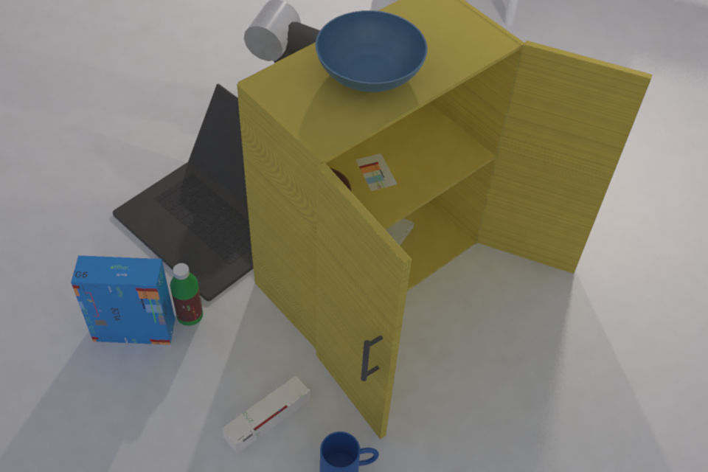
which of the bottle @ <186, 296> and the laptop @ <200, 205> does the camera see from farther away
=> the laptop
What is the distance between the camera and the box @ <124, 299>?
=> ~1.69 meters
Looking at this photo, what's the depth of the bowl @ <371, 50>?
=> ~1.53 meters
At what distance from the camera does pixel <446, 299> appear?
=> ~1.91 meters
Report the point-to-point distance between the box @ <124, 299> and the bowl @ <371, 50>.
=> ~0.66 meters
